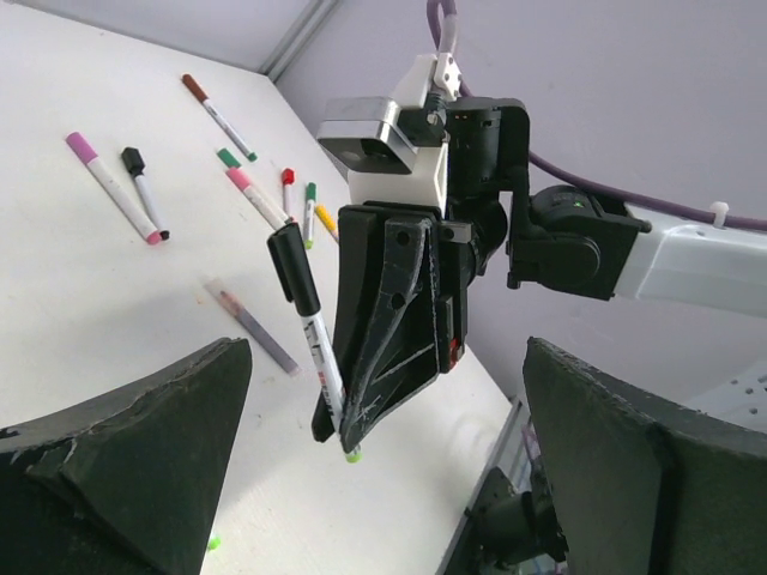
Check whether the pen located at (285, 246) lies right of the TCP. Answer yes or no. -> No
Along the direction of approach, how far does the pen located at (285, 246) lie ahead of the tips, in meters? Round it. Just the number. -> 0.06
